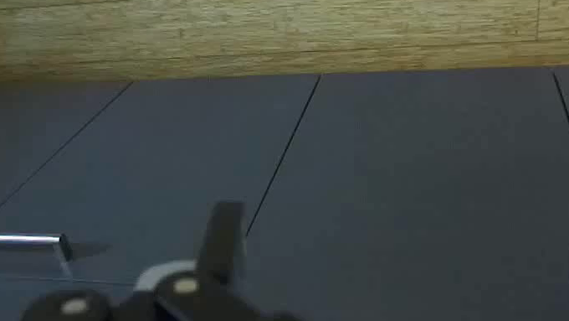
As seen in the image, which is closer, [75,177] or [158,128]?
[75,177]

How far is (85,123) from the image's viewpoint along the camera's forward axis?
3.690ft

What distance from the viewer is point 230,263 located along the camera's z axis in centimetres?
12.8

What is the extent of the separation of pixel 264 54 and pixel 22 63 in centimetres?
58.0

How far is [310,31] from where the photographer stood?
49.54 inches

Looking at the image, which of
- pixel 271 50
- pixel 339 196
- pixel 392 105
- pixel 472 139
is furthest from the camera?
pixel 271 50

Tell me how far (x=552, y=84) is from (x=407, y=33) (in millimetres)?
309

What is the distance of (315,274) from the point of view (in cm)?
67.9

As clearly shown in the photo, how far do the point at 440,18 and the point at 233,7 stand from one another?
1.366 ft

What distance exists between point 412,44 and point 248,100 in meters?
0.361

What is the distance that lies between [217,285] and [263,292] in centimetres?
55.9

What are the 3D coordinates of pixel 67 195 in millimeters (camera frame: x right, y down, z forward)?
(-317, 51, 900)

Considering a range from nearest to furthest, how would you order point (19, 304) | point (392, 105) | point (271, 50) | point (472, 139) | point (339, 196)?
point (19, 304)
point (339, 196)
point (472, 139)
point (392, 105)
point (271, 50)

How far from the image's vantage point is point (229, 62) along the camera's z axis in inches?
52.54

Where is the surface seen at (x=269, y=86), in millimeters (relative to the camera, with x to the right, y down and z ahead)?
(-28, -141, 1175)

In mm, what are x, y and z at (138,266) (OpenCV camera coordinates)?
(-173, 126, 729)

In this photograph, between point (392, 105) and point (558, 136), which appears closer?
point (558, 136)

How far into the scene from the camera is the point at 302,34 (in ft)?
4.150

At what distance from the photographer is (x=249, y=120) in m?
1.049

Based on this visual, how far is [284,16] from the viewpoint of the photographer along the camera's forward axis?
4.113 ft

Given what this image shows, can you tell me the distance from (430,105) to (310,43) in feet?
1.169

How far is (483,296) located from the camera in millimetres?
614

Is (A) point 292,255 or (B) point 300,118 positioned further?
(B) point 300,118
